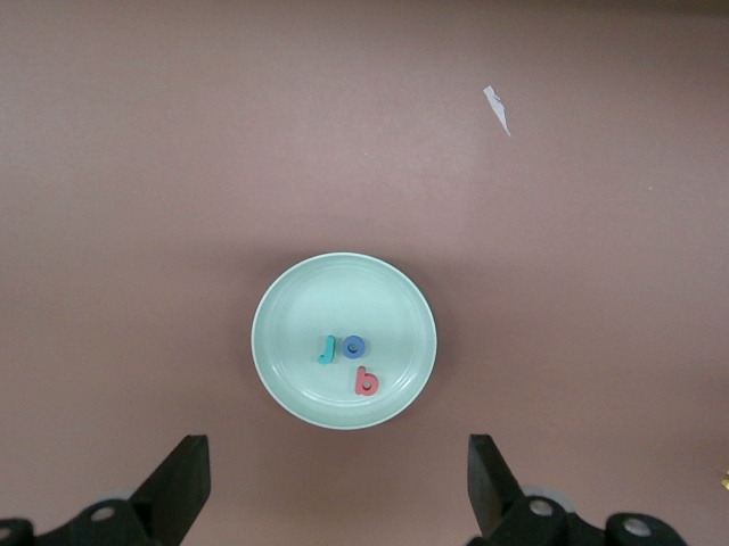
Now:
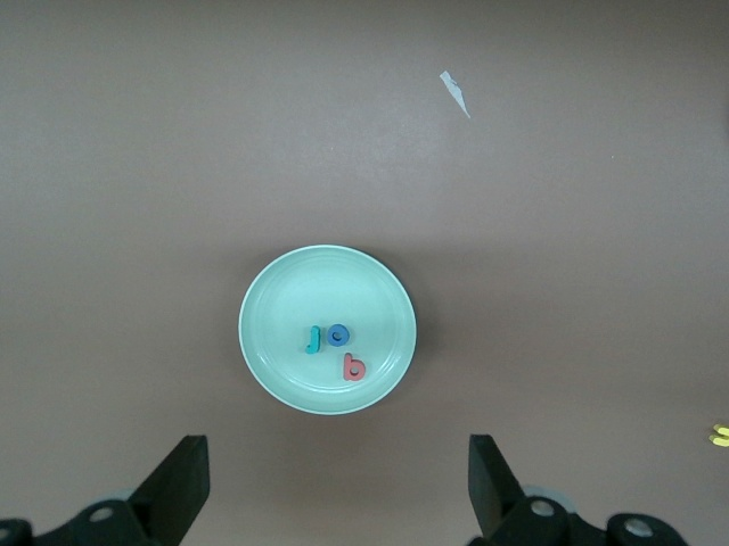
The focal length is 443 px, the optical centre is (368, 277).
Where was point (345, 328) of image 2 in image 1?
[362, 340]
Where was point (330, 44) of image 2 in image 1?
[374, 47]
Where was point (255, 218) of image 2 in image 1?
[279, 219]
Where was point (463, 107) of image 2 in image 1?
[503, 124]
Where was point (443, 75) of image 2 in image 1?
[487, 90]
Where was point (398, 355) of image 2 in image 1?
[414, 372]
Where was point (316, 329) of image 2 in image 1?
[331, 339]
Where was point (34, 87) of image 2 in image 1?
[59, 62]
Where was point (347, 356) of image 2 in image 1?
[361, 369]
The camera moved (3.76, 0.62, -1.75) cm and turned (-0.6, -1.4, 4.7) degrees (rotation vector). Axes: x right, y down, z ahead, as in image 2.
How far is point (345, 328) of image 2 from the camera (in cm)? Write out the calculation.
Match in image 1: (362, 340)
Lens distortion: small
Without the rotation = (362, 340) rotated by (0.6, 1.4, -4.7) degrees = (378, 335)
Shift in x = 378 - 345 = 33 px
Pixels from centre = 378 - 368 = 10 px
Depth = (focal length * move right - pixels from centre * move ahead) / shift = (443 * 3.76 - 10 * (-1.75)) / 33 = (1665.68 - (-17.5)) / 33 = 1683.18 / 33 = 51.0 cm
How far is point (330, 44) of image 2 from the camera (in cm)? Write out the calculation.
Match in image 1: (374, 47)
Lens distortion: small
Without the rotation = (374, 47) rotated by (0.6, 1.4, -4.7) degrees = (366, 41)
Shift in x = 366 - 330 = 36 px
Pixels from centre = 366 - 368 = -2 px
Depth = (focal length * move right - pixels from centre * move ahead) / shift = (443 * 3.76 - (-2) * (-1.75)) / 36 = (1665.68 - 3.5) / 36 = 1662.18 / 36 = 46.2 cm
